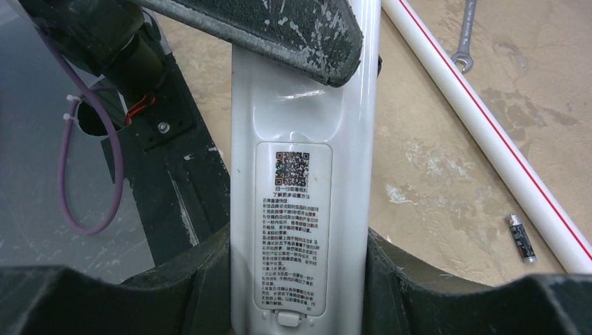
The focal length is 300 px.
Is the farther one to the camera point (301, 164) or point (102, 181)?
point (102, 181)

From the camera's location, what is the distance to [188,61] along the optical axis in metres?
0.401

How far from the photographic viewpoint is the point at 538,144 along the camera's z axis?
30.0cm

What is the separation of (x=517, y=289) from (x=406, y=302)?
0.029 metres

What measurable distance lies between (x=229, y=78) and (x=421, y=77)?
231 mm

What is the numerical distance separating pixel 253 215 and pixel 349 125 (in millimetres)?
42

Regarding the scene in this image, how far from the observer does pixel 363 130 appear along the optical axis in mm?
95

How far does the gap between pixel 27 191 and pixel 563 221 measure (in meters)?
0.563

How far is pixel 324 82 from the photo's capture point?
8.3cm

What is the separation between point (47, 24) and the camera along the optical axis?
0.268m

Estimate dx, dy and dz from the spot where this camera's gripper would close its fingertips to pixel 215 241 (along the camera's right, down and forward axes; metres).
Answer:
(-0.028, -0.002, -0.042)

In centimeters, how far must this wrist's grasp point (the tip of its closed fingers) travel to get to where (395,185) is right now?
18.5

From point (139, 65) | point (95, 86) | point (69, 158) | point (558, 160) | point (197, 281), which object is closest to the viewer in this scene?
point (197, 281)

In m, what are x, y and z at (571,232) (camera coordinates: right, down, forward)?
(0.220, 0.049, 0.244)

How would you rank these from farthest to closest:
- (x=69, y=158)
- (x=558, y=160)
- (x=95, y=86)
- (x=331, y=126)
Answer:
(x=95, y=86), (x=69, y=158), (x=558, y=160), (x=331, y=126)

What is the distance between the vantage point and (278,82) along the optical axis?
0.318 feet

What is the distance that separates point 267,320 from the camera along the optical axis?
101mm

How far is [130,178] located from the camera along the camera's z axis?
35.1cm

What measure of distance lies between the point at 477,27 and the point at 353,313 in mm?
389

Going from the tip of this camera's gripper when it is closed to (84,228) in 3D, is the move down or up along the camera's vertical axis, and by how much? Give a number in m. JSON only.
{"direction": "down", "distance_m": 0.038}

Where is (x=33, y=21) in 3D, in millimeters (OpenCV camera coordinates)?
(-243, -136, 272)

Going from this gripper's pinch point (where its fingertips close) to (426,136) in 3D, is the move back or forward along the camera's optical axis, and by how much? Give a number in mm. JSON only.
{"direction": "forward", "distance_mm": 171}

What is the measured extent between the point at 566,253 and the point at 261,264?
0.901 ft

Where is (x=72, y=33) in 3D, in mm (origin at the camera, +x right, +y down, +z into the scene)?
(-206, -125, 270)

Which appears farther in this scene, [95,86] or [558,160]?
[95,86]

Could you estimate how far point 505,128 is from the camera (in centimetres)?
31.0

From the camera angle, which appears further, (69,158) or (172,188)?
(69,158)
